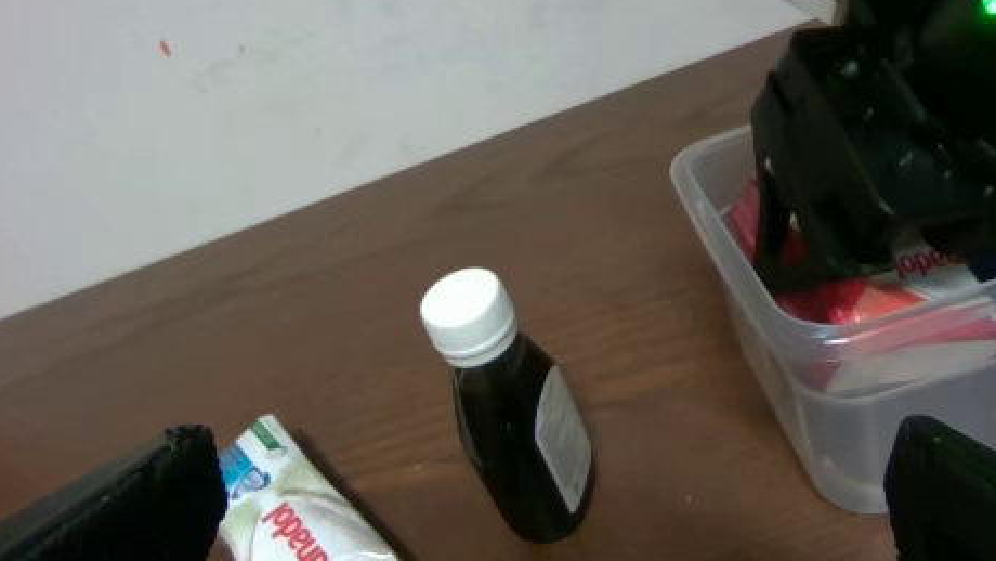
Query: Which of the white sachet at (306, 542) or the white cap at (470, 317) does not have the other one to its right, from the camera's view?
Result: the white cap
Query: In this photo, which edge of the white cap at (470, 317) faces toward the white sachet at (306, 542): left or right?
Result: left
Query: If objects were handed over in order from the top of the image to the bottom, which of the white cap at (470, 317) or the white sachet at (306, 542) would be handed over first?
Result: the white cap
